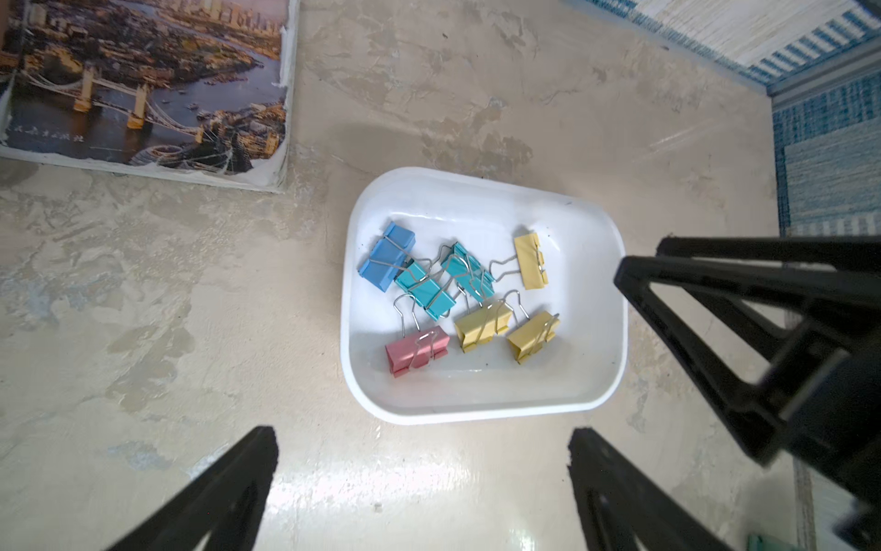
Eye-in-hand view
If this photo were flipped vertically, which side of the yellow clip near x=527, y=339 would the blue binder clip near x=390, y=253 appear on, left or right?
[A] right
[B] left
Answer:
B
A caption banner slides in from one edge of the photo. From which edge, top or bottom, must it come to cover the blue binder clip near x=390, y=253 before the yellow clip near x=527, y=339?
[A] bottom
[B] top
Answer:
B
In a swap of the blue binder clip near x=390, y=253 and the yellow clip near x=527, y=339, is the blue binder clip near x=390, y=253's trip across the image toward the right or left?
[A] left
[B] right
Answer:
B
